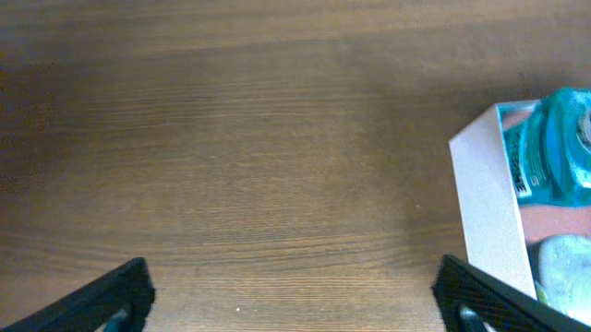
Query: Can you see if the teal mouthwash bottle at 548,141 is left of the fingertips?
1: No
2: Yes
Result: 1
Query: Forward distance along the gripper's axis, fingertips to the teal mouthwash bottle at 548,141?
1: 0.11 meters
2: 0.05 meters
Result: 1
